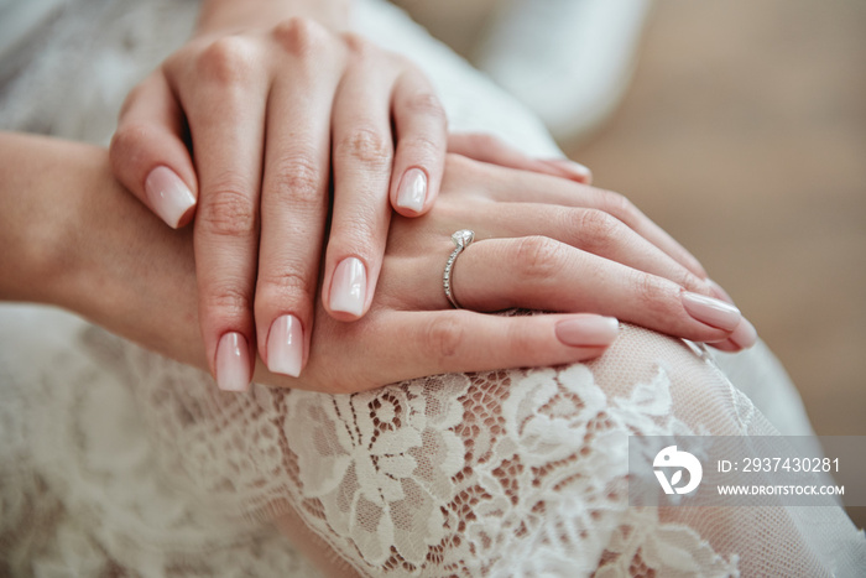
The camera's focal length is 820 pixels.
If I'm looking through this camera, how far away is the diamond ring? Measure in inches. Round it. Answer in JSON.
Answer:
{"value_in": 8}
